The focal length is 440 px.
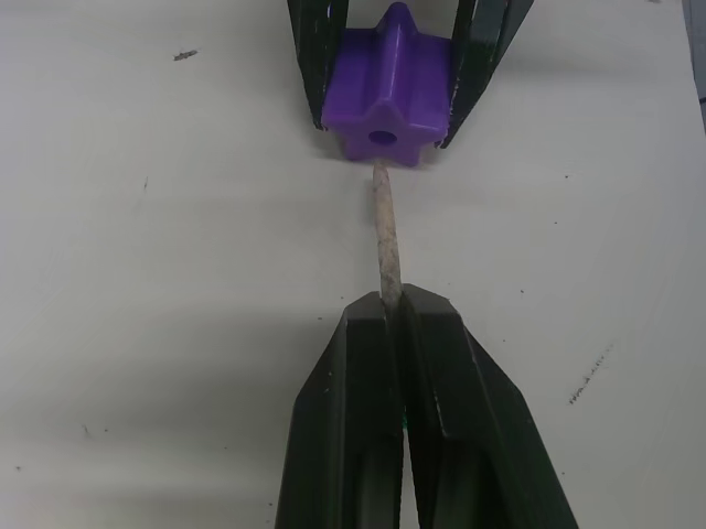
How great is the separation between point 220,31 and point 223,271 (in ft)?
0.264

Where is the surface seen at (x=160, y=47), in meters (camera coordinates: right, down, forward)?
(-0.061, -0.068, 0.136)

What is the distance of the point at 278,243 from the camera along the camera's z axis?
0.384 ft

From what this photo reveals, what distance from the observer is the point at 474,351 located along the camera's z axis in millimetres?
72

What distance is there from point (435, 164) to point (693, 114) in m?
0.082

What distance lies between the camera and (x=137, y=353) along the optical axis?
108mm

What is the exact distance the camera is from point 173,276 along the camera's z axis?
0.114 meters

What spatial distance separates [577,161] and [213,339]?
11.3 centimetres

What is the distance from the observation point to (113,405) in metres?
0.105

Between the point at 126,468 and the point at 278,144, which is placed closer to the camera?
the point at 126,468

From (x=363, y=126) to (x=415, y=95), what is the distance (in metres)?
0.015

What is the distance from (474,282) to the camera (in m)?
0.114

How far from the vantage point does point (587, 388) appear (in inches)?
4.19

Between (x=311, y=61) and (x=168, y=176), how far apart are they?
0.052 meters

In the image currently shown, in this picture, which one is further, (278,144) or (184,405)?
(278,144)

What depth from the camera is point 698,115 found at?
0.130 m

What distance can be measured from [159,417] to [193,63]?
0.104 m

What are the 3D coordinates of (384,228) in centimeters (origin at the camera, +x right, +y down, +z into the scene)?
(0.8, -0.9, 11.1)

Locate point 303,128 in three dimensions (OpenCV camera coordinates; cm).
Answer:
(-1.5, -4.0, 12.8)

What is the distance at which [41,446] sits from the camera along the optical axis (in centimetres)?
10.2

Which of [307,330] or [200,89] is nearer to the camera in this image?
[307,330]
